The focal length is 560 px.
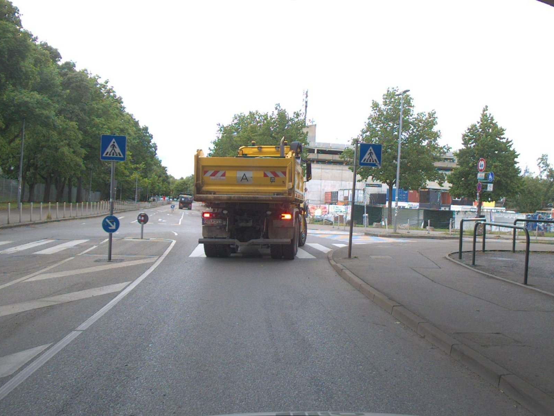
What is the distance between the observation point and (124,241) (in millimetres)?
20297

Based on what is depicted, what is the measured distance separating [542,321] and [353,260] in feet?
23.9

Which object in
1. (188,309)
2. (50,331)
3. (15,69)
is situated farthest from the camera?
(15,69)

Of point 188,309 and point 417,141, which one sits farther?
point 417,141

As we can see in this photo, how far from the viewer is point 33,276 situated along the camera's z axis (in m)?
10.7

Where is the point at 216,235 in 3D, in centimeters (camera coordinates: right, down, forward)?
(-158, 69, 1472)

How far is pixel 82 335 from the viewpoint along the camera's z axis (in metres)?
6.29

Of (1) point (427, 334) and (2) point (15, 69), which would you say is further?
(2) point (15, 69)

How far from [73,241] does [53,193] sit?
57709 mm

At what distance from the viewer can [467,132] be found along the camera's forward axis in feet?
161

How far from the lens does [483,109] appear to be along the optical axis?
1922 inches

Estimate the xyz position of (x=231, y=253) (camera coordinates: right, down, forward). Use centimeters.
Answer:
(-125, 118, 1525)

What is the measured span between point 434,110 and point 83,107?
35.8 meters

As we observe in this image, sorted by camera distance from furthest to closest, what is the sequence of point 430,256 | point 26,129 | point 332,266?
point 26,129
point 430,256
point 332,266

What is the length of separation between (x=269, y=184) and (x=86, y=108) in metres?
50.2

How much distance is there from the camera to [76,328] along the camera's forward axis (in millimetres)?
6603

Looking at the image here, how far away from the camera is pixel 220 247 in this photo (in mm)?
14853

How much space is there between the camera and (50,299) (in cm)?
843

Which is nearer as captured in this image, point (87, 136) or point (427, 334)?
point (427, 334)

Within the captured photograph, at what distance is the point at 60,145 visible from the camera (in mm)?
49969

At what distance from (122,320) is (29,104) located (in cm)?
3449

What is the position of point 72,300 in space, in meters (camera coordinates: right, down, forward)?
(-3.00, 1.29, 8.28)

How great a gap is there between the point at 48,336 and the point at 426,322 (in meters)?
4.28
